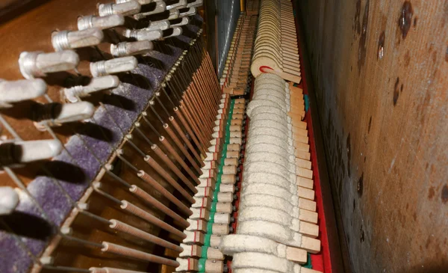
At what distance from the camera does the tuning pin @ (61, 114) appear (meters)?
0.213
